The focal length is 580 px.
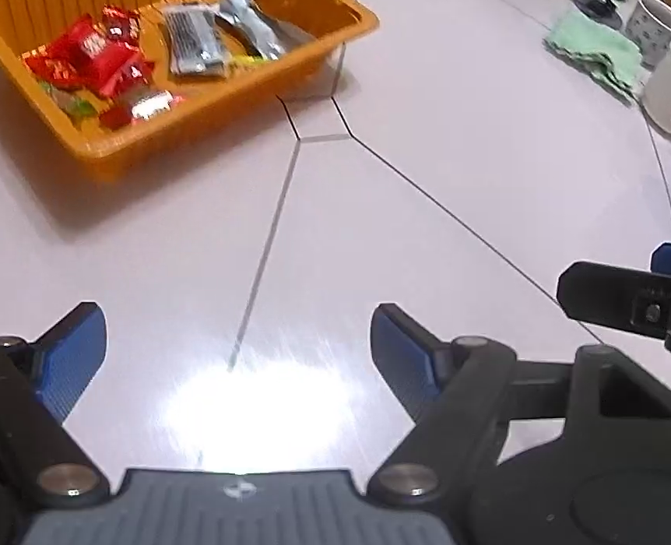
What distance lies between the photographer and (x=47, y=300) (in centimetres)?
31.7

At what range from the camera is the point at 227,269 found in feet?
1.190

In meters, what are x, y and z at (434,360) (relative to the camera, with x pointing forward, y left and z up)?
(0.107, -0.019, -0.017)

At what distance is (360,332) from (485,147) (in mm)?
220

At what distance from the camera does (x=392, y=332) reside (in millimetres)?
129

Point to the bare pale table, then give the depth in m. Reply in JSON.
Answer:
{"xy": [449, 163], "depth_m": 0.463}

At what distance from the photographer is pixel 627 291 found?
162 mm

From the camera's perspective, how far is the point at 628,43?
62.8 centimetres

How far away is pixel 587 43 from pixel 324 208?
1.392ft

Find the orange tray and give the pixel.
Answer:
(130, 147)

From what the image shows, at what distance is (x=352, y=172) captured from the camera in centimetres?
43.0

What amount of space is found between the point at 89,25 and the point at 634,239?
19.83 inches

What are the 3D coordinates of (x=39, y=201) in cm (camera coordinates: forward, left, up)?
(34.7, 19.5, 4.3)

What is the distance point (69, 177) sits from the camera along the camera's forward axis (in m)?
0.363

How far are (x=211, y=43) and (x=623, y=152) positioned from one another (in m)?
0.423

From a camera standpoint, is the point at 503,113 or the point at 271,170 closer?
the point at 271,170

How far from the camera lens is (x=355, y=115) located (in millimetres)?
465

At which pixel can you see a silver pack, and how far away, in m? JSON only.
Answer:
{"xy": [254, 26], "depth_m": 0.456}

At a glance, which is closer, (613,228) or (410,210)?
(410,210)

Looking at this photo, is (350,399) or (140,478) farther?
(350,399)
